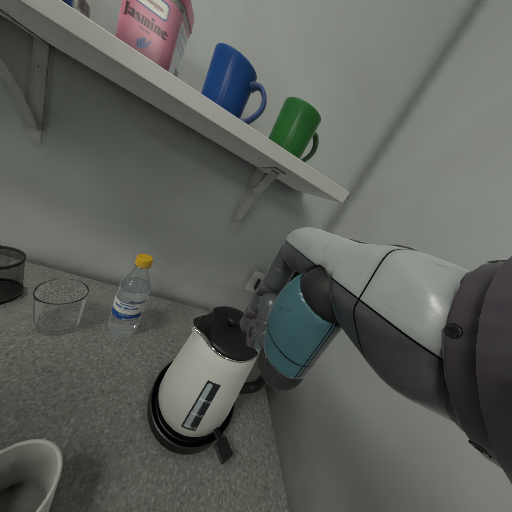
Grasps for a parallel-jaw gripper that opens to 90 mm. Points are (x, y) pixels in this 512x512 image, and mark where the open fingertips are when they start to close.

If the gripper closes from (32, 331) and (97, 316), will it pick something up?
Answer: No

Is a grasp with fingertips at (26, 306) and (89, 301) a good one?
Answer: Yes

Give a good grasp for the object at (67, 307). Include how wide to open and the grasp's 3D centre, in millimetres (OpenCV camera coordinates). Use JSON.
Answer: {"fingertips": [[27, 303], [89, 300]], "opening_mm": 90, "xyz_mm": [-410, 97, 388]}

